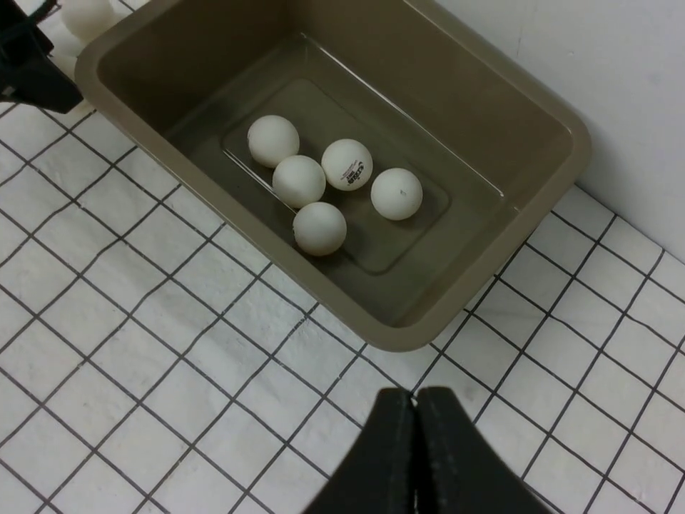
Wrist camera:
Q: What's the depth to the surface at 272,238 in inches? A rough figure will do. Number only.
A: 16
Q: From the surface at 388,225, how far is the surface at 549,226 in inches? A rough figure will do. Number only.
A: 5
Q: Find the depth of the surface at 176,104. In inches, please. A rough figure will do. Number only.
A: 21
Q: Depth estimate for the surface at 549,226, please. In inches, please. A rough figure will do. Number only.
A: 21
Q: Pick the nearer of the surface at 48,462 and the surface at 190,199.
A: surface at 48,462
